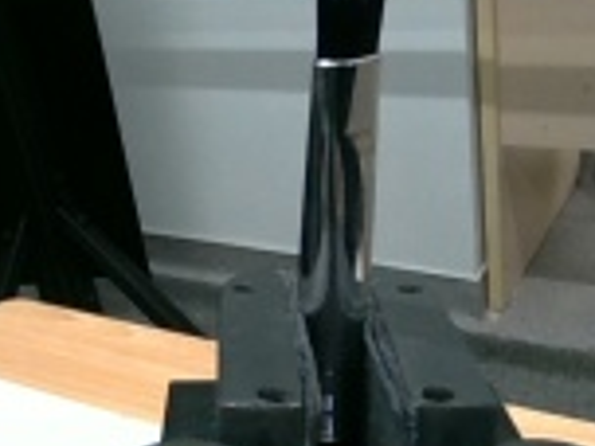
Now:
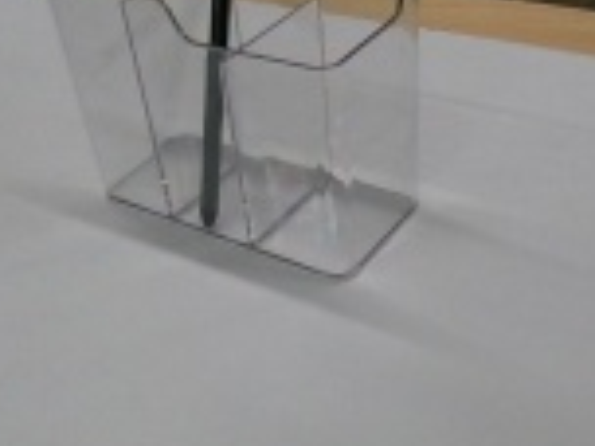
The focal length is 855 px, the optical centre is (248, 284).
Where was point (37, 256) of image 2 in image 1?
out of view
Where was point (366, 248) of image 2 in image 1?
out of view
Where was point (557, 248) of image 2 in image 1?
out of view
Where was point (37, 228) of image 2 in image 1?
out of view
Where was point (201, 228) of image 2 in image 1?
out of view
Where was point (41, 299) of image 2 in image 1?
out of view
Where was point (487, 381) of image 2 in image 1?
out of view
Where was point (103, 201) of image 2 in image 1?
out of view
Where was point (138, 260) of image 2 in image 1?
out of view
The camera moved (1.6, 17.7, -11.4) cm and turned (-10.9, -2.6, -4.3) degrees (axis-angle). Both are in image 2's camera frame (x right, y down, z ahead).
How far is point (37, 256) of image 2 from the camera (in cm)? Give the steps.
Same point in image 1: out of view, so can't triangulate
Depth ~ 34.9 cm
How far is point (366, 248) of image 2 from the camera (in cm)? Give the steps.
Same point in image 1: out of view, so can't triangulate
Depth ~ 31.3 cm
